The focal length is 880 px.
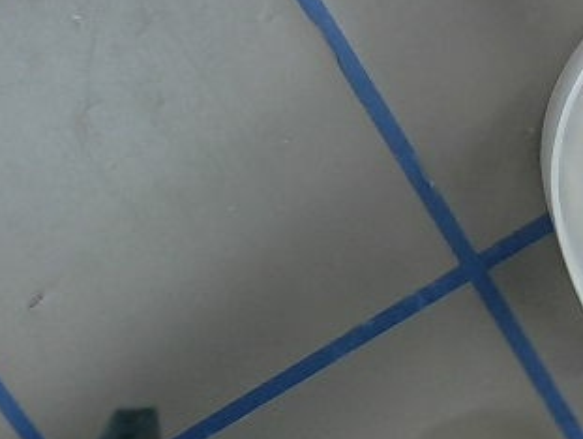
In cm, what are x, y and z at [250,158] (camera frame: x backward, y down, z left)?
(-42.8, -3.0, 2.0)

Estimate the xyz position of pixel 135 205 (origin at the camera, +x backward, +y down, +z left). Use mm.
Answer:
(-436, -7, 76)

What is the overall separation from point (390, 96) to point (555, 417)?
188mm

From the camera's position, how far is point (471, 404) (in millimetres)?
450

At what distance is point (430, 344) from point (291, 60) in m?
0.158

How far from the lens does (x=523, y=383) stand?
1.466ft

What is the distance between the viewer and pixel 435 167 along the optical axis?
424 mm

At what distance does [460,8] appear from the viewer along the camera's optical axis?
407mm

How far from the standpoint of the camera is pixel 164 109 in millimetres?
425

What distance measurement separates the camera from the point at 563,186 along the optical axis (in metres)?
0.415

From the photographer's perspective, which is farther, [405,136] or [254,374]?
[254,374]

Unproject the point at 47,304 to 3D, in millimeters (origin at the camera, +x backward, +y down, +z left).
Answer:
(-449, 42, 121)

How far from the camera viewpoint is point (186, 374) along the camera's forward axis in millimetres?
454

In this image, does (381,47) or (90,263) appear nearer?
(381,47)

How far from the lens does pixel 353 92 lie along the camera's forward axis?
1.372ft

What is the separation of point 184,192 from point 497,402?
0.632 ft

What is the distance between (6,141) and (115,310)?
0.320ft

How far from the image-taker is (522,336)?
0.441m

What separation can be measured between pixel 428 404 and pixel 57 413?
191 millimetres

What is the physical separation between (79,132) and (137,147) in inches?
1.12

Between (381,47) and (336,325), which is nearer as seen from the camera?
(381,47)
